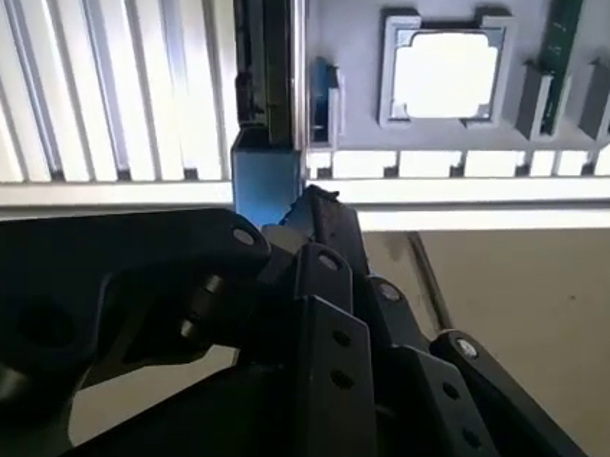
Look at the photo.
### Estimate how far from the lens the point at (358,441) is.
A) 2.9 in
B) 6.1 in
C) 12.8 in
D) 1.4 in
A)

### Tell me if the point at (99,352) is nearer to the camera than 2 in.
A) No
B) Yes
A)

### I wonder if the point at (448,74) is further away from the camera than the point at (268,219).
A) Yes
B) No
A)

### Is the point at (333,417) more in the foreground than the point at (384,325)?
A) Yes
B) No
A)

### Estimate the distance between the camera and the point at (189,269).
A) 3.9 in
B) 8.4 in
A)

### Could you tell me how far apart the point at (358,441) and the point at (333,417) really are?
0.2 in

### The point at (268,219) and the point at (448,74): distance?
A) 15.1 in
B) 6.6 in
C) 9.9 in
B)

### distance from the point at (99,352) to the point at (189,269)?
0.8 in

